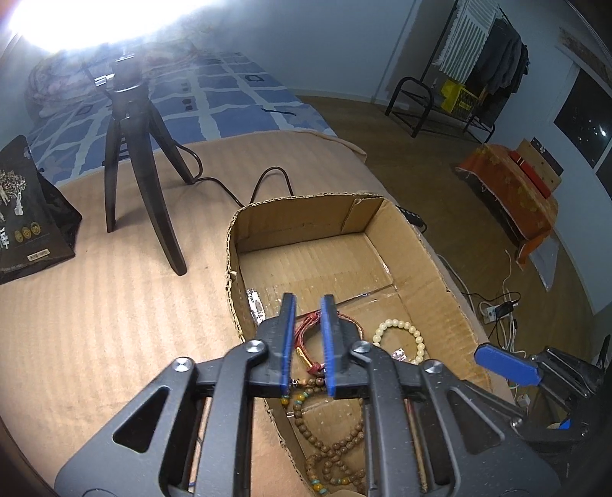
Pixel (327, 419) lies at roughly 15.3 centimeters from the camera.
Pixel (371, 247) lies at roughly 27.1 centimeters from the camera.
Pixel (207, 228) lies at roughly 25.0 centimeters from the camera.
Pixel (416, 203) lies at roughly 95.0 centimeters from the camera.
